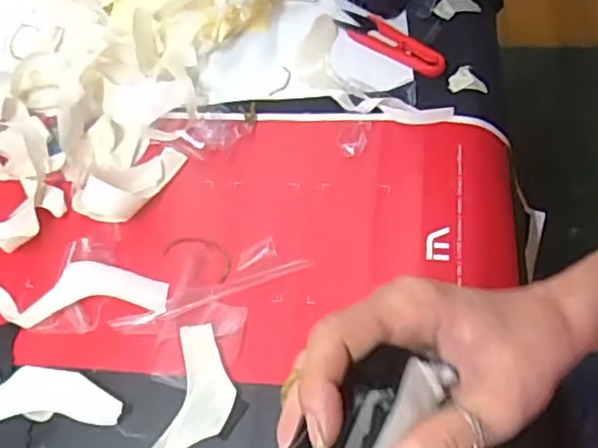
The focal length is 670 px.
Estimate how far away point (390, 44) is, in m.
0.593
